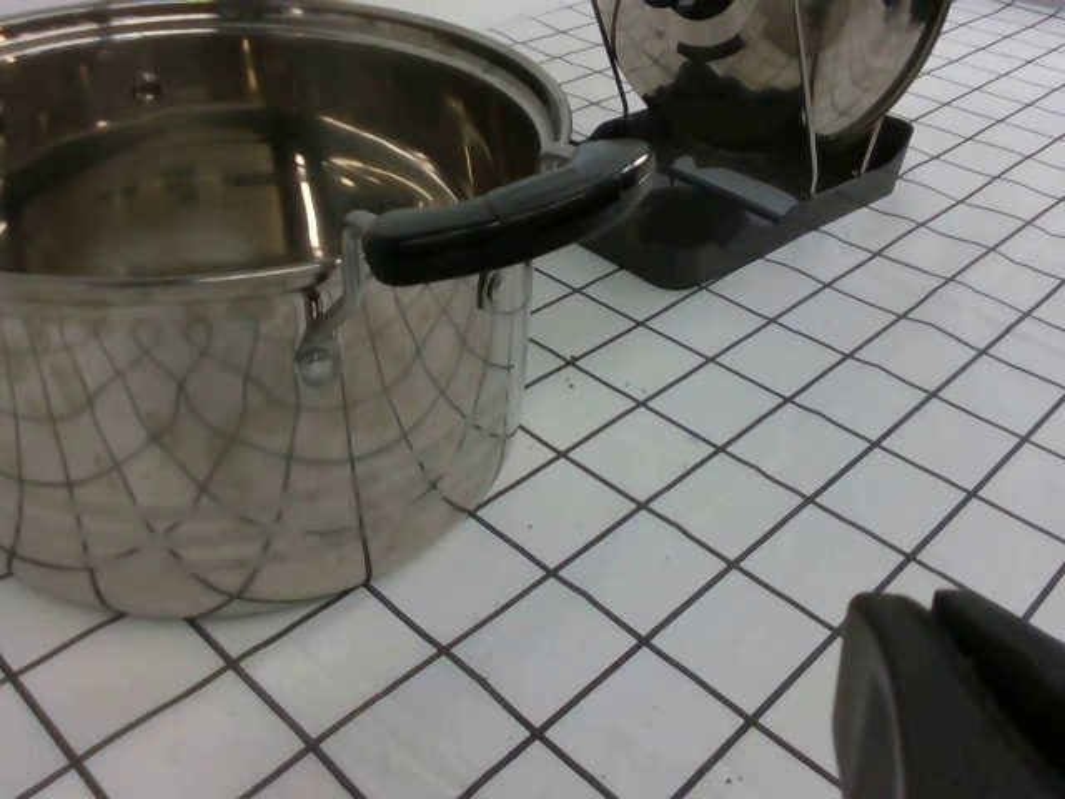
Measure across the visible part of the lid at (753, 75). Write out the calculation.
Actual size ≈ 15.0 cm
Endpoints: (626, 75), (916, 75)
Size in pixels = 916 - 626 = 290 px
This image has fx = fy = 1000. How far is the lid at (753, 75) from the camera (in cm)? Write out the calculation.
Depth = focal length · actual size / size in pixels = 1000 · 15.0 / 290 = 51.7 cm
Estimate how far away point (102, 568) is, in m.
0.307
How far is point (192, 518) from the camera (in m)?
0.292
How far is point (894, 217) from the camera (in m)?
0.620
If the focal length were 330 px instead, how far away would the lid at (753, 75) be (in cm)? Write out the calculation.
Depth = focal length · actual size / size in pixels = 330 · 15.0 / 290 = 17.1 cm
